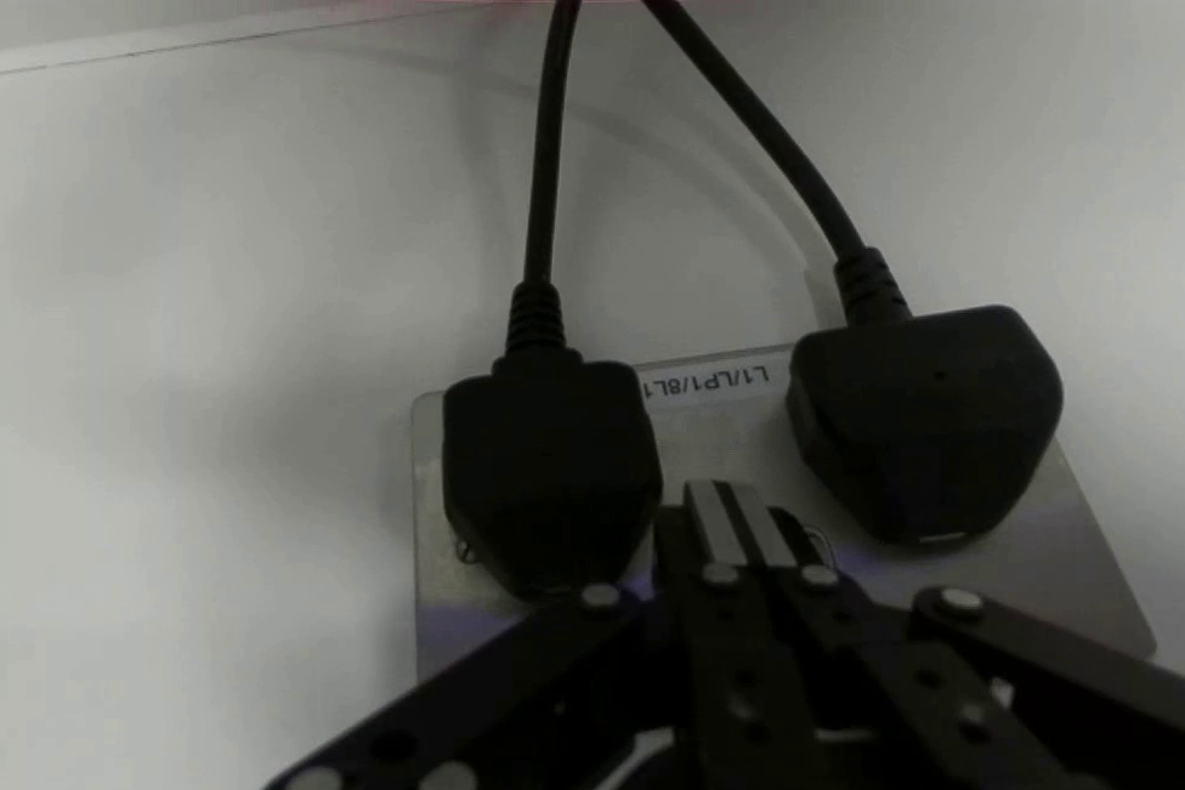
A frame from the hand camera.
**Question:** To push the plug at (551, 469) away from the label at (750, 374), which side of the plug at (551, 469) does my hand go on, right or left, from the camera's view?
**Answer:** right

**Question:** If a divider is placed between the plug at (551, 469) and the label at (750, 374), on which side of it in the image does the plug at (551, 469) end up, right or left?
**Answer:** left

